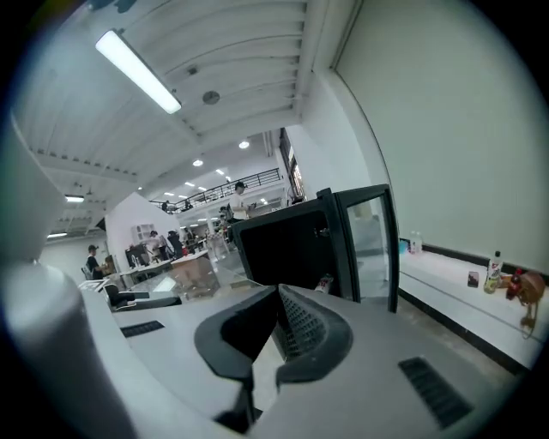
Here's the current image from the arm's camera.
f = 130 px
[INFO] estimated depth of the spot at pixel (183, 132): 1.72 metres
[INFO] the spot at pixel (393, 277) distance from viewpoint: 0.51 metres
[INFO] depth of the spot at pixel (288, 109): 2.20 metres
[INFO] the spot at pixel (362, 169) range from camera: 1.14 metres
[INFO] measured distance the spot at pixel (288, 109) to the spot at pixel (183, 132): 2.07 metres
